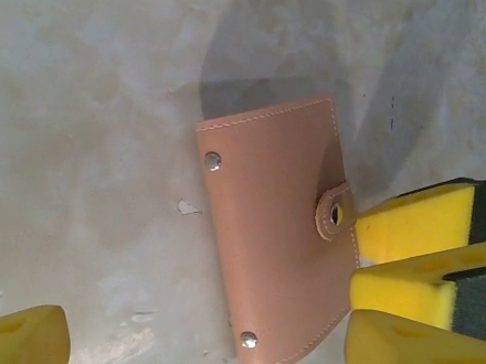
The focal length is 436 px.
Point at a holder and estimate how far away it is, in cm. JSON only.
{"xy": [282, 234], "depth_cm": 17.5}
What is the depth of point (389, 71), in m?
0.270
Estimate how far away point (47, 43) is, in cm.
14.0
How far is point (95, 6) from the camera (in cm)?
15.0
